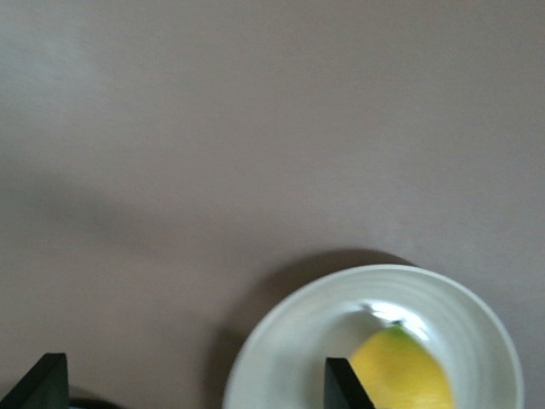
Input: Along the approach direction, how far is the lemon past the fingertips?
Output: ~8.7 cm
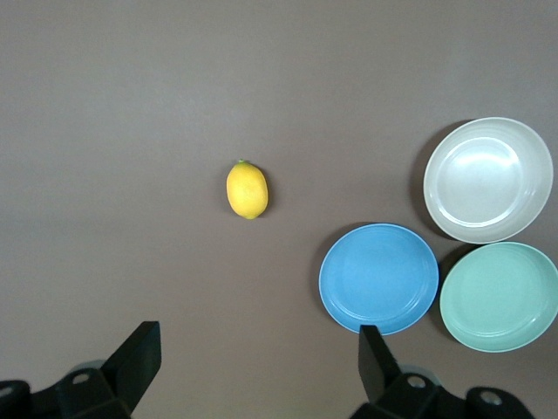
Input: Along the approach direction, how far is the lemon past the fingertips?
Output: ~34.8 cm
